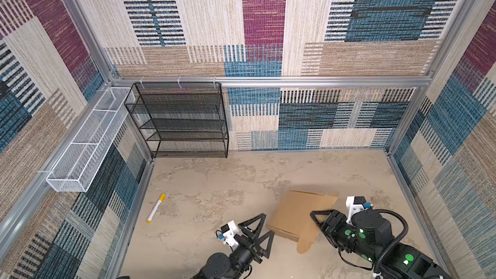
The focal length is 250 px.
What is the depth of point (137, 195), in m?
1.14
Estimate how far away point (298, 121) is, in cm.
116.3
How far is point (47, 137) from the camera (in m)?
0.68
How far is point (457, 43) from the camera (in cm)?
86.0
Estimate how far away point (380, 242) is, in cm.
53.2
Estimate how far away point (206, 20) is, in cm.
81.5
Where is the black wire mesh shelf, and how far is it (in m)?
(177, 119), 1.126 m
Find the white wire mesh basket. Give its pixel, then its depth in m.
(77, 167), 0.718 m
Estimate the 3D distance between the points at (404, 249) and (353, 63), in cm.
71.7
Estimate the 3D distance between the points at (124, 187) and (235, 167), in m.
0.48
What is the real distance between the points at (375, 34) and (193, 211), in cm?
93.5
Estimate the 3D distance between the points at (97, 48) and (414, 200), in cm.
136.0
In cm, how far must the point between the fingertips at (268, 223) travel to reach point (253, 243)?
10.2
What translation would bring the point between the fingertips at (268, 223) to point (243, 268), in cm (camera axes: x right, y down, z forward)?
-6.9, 10.2, -7.8
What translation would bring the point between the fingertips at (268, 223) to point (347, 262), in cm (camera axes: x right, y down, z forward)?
19.1, 7.2, -12.2
